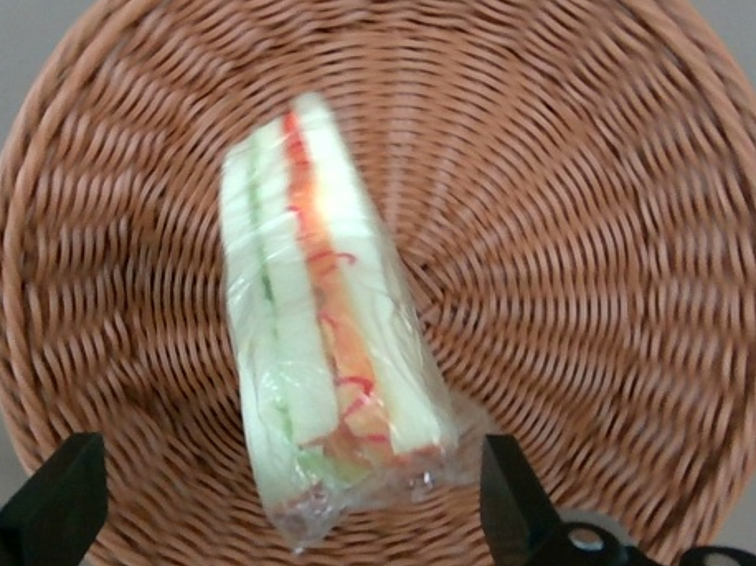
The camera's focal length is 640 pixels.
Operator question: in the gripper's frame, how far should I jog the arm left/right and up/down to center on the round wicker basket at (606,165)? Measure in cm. Right: 11.8 cm, up: 6.5 cm.
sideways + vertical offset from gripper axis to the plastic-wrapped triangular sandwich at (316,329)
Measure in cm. Right: 0.4 cm, up: 2.6 cm.
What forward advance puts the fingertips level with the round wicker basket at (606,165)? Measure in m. 0.106 m.
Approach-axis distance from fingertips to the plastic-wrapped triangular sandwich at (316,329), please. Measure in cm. 1.4 cm.
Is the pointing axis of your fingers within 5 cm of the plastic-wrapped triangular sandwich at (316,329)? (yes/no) Yes.
